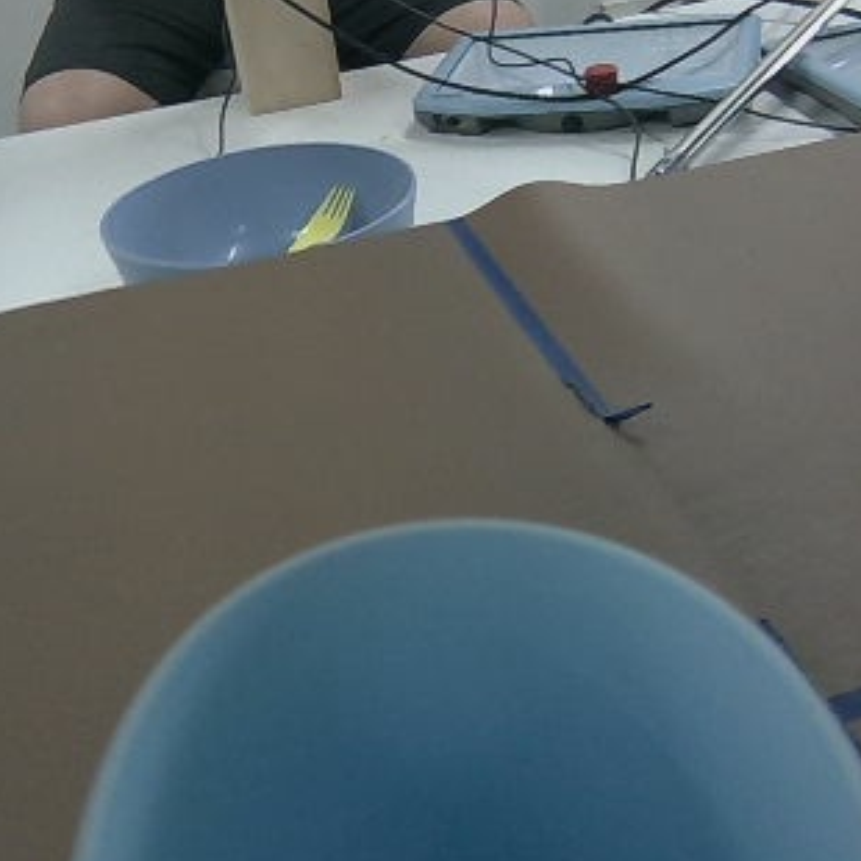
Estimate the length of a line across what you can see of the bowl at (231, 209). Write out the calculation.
True size ≈ 19.6 cm
Edges: (100, 234), (411, 174)
Size in pixels = sqrt((411 - 100)^2 + (234 - 174)^2) = 317 px
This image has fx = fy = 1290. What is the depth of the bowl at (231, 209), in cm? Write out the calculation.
Depth = focal length * true size / size in pixels = 1290 * 19.6 / 317 = 79.8 cm
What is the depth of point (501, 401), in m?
0.534
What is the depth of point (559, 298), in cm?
61.0
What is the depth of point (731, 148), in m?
1.014
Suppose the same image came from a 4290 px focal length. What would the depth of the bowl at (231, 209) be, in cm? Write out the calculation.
Depth = focal length * true size / size in pixels = 4290 * 19.6 / 317 = 265.2 cm
